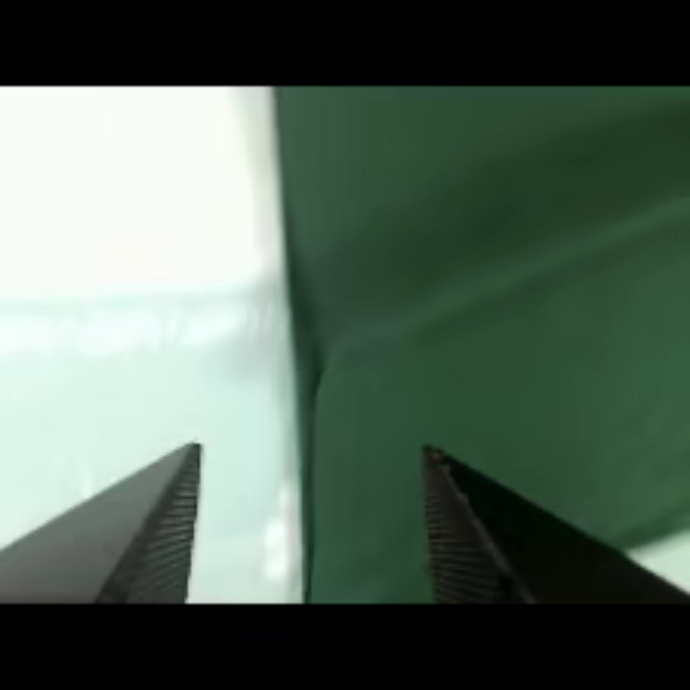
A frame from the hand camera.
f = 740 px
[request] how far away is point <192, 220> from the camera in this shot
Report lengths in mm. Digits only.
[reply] 241
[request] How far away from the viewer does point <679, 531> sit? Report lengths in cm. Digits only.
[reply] 43.4
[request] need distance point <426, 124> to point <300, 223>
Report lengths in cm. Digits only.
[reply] 5.4
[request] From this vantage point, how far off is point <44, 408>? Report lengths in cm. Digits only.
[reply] 25.9
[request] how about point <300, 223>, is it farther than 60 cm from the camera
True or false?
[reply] False
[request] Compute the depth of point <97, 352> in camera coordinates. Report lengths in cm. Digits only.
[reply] 25.4
